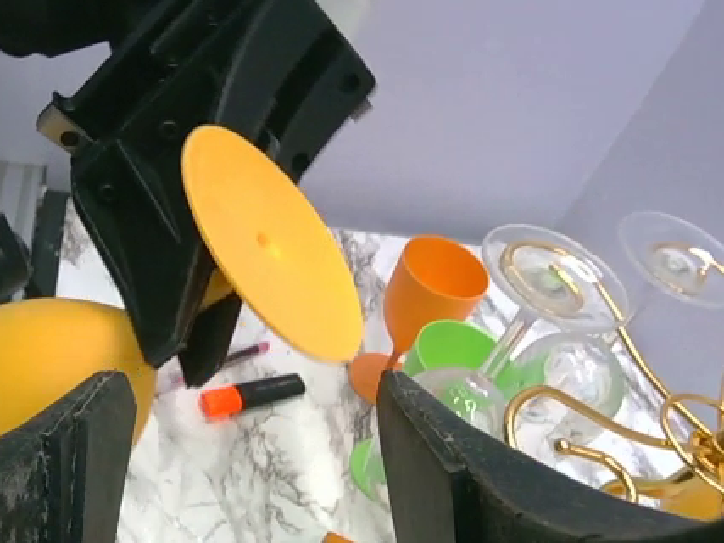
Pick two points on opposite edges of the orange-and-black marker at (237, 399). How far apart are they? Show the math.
True span ≈ 10.7 cm
Opposite edges: (200, 407), (305, 385)
Span in pixels = √((305 − 200)² + (407 − 385)²) = 107 px
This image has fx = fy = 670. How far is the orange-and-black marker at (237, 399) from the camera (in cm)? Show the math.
Distance = focal length × true span ÷ span in pixels = 670 × 10.7 ÷ 107 = 67.0 cm
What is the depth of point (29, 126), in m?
0.764
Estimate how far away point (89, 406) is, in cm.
11.8
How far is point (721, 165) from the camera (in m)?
0.757
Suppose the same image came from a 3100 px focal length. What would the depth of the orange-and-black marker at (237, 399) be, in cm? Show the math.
Distance = focal length × true span ÷ span in pixels = 3100 × 10.7 ÷ 107 = 310.0 cm
